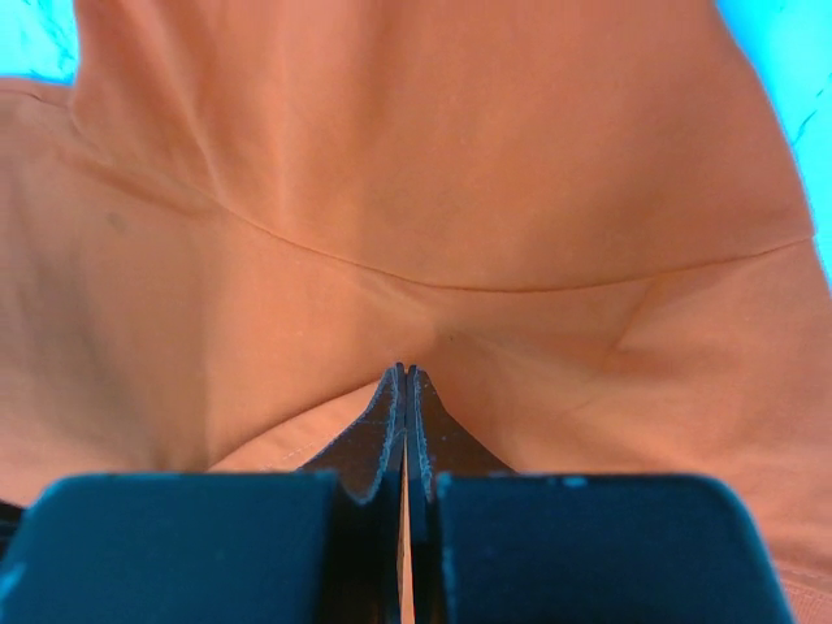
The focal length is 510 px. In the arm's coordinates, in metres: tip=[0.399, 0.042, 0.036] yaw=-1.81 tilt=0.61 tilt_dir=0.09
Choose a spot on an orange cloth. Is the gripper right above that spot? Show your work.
Orange cloth: pixel (533, 200)
Spot straight below the gripper: (423, 355)
Error right in the image ≈ 0.034 m
Error up in the image ≈ 0.051 m
Image right, in the arm's axes = (cos(yaw), sin(yaw)) = (cos(-1.81), sin(-1.81)) = (-0.237, -0.972)
Image up, in the arm's axes = (-sin(yaw), cos(yaw)) = (0.972, -0.237)
Move = error right × image right + error up × image up = 0.034 × (-0.237, -0.972) + 0.051 × (0.972, -0.237) = (0.042, -0.045) m
New position = tip + move = (0.399, 0.042) + (0.042, -0.045) = (0.441, -0.003) m
Distance to move = √(0.042² + (-0.045)²) = 0.062 m
Lined up (within 0.02 m)? 0.062 ≥ 0.02, so no
